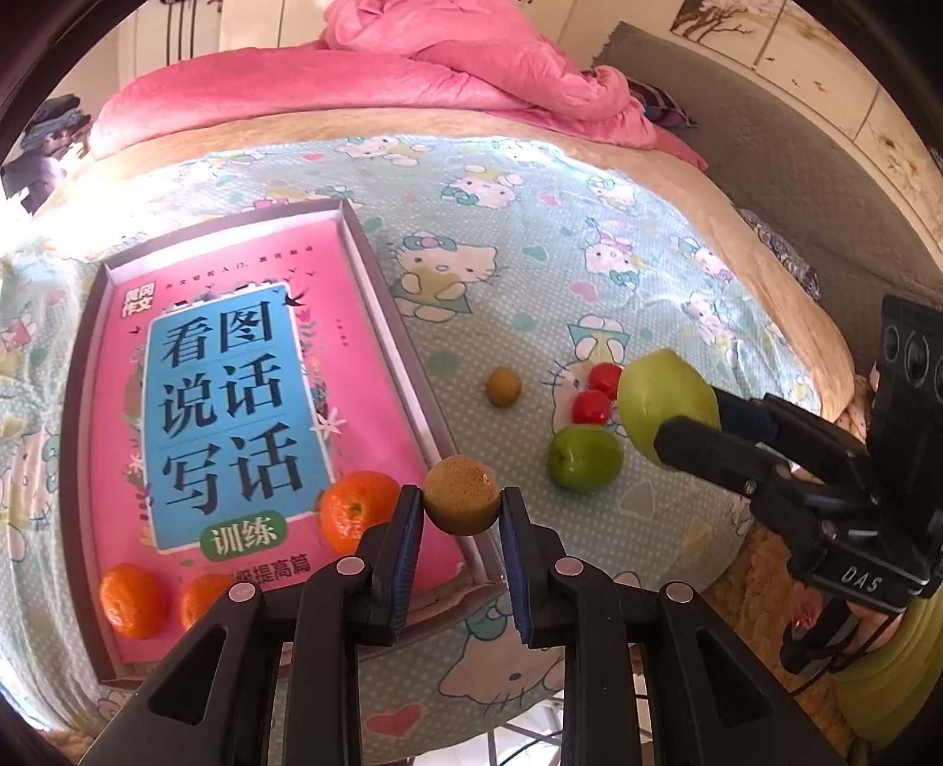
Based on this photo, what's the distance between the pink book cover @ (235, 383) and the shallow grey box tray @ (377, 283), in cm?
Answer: about 11.1 centimeters
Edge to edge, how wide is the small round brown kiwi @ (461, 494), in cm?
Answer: about 2.4 centimeters
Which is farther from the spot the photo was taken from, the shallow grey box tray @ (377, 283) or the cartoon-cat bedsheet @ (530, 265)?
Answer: the cartoon-cat bedsheet
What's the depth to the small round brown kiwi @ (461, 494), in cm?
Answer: about 11.1 centimeters
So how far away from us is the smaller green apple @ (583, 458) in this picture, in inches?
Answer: about 8.0 inches
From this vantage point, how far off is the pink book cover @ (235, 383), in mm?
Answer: about 187 millimeters
